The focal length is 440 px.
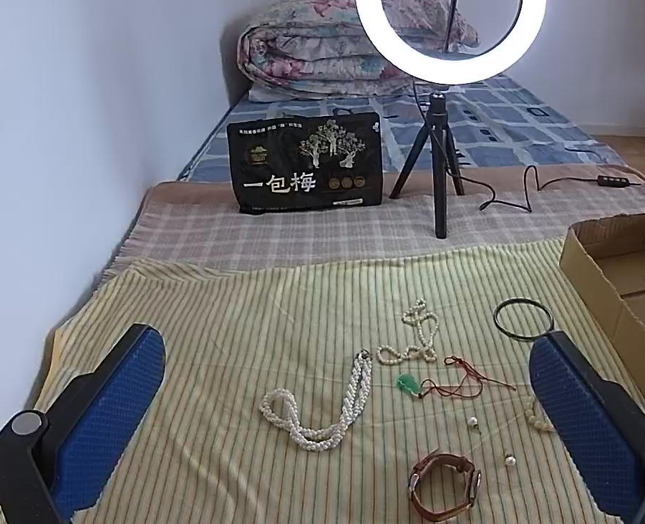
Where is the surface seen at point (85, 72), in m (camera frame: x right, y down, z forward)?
(-0.333, -0.250, 0.505)

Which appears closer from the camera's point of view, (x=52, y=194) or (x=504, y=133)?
(x=52, y=194)

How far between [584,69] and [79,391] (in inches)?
84.73

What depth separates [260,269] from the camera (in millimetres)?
567

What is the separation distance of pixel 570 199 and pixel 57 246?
77.8 cm

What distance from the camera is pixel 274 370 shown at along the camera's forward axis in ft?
1.406

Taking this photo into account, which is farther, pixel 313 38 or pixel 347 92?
pixel 347 92

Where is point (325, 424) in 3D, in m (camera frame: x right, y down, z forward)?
(0.001, 0.146, 0.378)

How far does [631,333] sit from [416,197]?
1.392ft

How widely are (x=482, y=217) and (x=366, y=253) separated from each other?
0.201 meters

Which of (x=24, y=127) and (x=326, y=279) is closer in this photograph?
(x=24, y=127)

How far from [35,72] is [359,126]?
459mm

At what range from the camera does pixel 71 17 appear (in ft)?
1.464

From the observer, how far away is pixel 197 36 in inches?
37.77

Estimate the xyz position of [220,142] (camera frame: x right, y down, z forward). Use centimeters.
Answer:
(-24.9, -28.5, 102.4)

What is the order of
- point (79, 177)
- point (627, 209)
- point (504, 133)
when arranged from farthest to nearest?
1. point (504, 133)
2. point (627, 209)
3. point (79, 177)

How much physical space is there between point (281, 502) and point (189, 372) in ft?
0.556

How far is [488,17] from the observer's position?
151.7cm

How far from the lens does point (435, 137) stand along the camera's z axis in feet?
1.944

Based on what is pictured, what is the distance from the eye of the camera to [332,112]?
3.815 feet

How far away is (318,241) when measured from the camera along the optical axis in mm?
614

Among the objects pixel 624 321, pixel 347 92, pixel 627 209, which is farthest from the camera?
pixel 347 92

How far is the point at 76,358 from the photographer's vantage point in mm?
431
